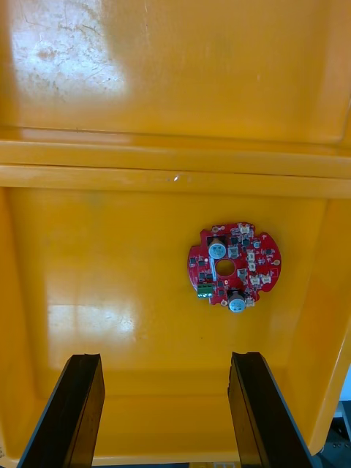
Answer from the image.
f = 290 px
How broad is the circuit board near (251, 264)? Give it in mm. approximately 89 mm
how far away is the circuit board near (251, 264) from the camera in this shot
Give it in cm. approximately 27.7 cm
